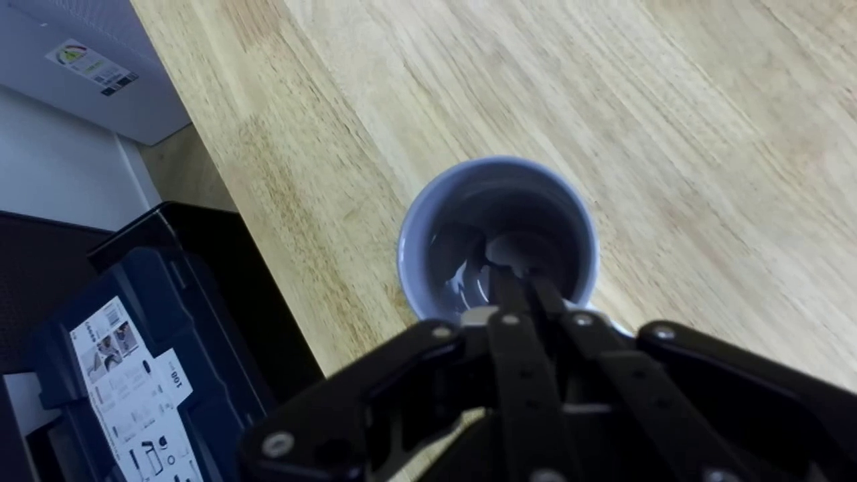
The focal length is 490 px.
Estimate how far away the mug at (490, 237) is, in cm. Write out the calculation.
Physical size ~ 8.1 cm
Edge pixels: (398, 250), (593, 223)
Size in pixels = sqrt((593 - 398)**2 + (250 - 223)**2) = 197 px
Distance from the camera = focal length * physical size / size in pixels = 490 * 8.1 / 197 = 20.1 cm
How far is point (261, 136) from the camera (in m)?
0.396
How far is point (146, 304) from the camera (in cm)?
66.1
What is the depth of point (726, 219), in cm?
29.7
